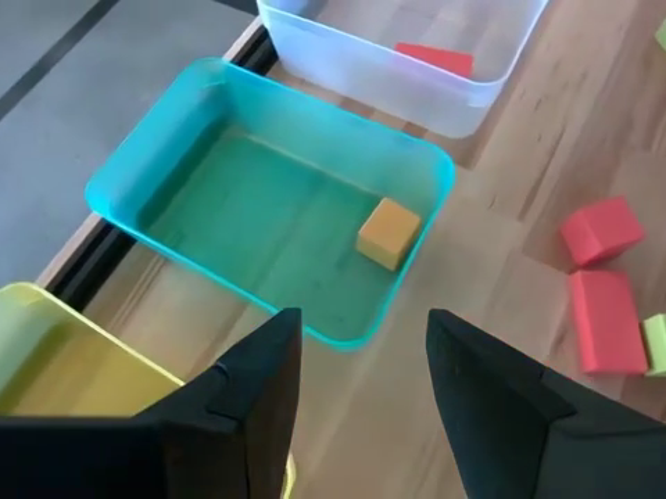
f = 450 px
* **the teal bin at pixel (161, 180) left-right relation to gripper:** Left
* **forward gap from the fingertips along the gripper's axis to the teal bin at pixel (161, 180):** 21.0 cm
